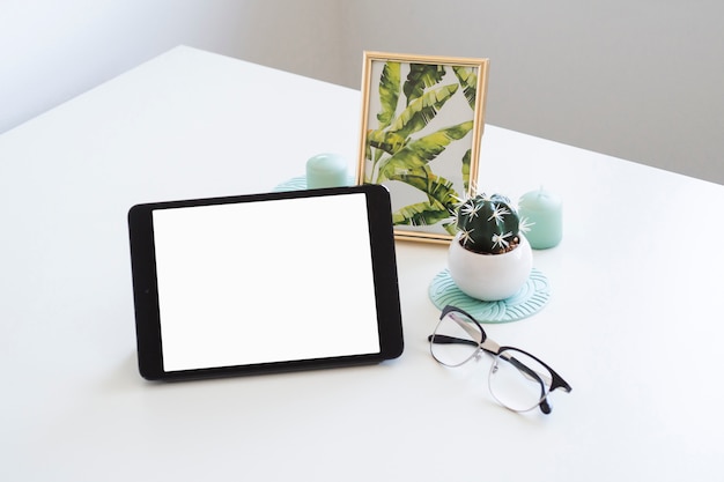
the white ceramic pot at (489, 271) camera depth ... 45.7 in
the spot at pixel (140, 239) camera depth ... 44.5 in
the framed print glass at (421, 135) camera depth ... 49.8 in
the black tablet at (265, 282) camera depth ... 44.7 in
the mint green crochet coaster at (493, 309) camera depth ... 46.4 in
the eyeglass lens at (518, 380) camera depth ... 43.5 in
